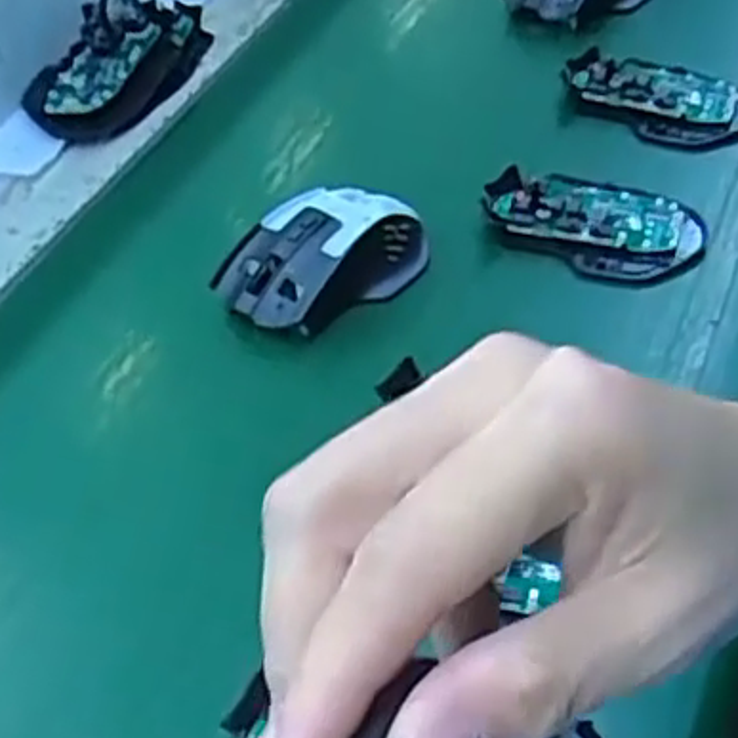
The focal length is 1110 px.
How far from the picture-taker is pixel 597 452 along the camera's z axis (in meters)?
0.171

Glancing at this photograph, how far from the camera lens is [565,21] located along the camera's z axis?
725 millimetres

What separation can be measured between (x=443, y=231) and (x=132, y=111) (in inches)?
9.07

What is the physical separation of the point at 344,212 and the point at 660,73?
23.9 centimetres

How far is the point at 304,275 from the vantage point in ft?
1.778

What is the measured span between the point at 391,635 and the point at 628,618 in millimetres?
43

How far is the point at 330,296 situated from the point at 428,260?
0.183 feet

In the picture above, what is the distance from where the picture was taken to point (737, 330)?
0.527 m

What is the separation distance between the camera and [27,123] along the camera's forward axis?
68.1cm

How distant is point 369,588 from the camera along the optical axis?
16.6 cm

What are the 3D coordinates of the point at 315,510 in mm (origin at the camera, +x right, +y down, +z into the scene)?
(-8, 23, 180)

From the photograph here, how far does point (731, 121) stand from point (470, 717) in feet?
1.807

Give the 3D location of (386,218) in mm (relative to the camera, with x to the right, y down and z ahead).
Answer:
(11, -73, 558)

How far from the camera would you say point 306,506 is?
0.593ft

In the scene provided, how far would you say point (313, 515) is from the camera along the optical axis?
0.180 metres

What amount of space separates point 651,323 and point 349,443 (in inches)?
14.72

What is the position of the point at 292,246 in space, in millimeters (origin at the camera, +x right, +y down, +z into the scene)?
(-34, -57, 545)

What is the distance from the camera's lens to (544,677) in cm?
16.6
